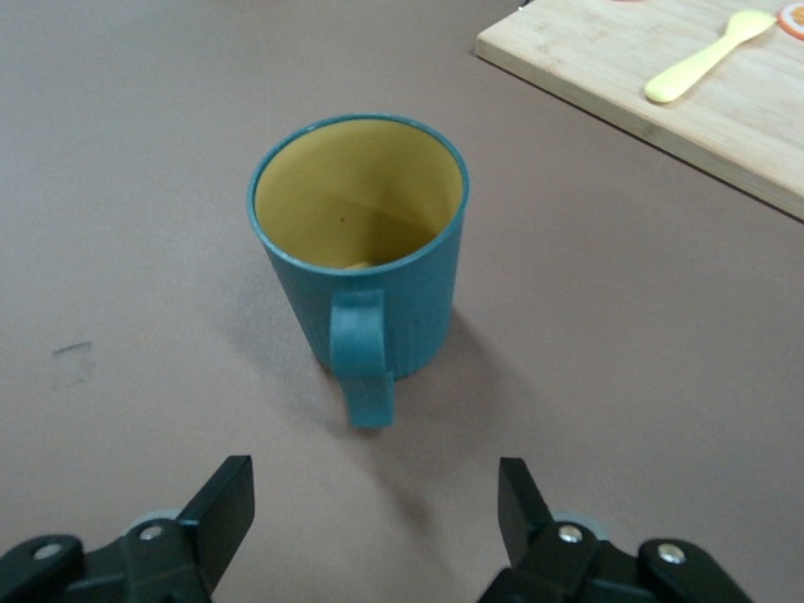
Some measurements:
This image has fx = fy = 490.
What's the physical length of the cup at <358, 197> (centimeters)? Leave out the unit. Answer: 11.5
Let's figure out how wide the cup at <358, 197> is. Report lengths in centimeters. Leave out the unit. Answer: 7.2
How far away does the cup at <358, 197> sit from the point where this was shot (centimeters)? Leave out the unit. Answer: 23.1
